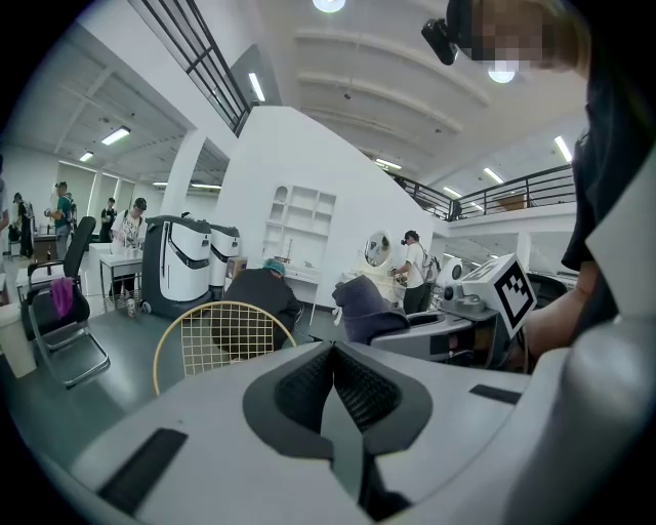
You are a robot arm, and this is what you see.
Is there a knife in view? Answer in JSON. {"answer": false}
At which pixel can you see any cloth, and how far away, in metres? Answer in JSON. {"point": [363, 307], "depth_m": 0.16}
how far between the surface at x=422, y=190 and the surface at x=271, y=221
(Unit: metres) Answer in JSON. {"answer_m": 4.71}
